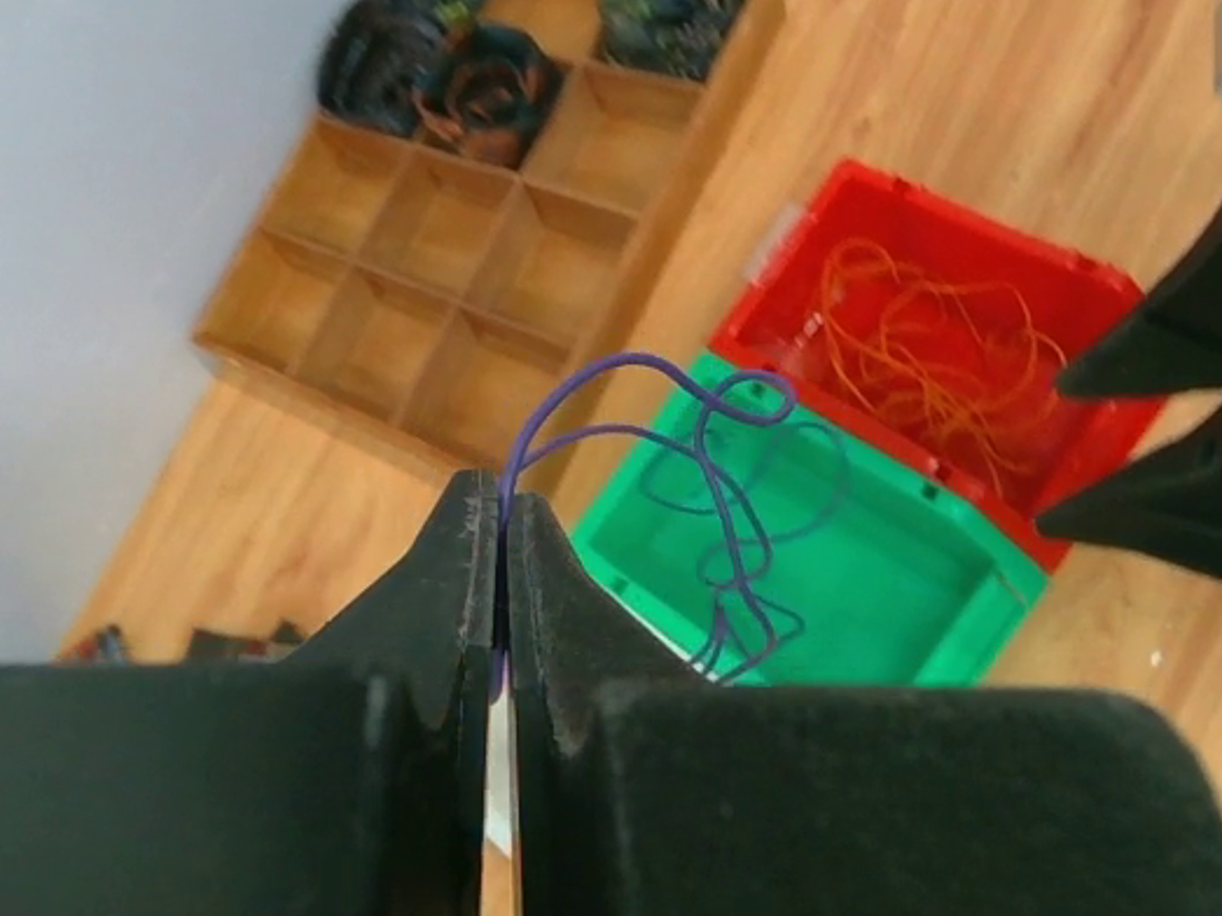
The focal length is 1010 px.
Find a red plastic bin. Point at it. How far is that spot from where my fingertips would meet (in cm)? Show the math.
Where the fingertips would meet: pixel (503, 505), depth ~ 14.9 cm
Red plastic bin: pixel (1071, 440), depth ~ 45.5 cm
Ahead = object depth - fingertip depth = 45.5 - 14.9 = 30.6 cm
Right of the fingertips ~ 25.6 cm
Down from the fingertips ~ 0.9 cm
Distance = sqrt(ahead**2 + right**2 + down**2) = sqrt(30.6**2 + 25.6**2 + 0.9**2) = 39.9 cm
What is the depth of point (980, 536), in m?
0.43
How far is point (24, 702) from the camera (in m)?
0.03
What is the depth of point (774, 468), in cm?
53.5
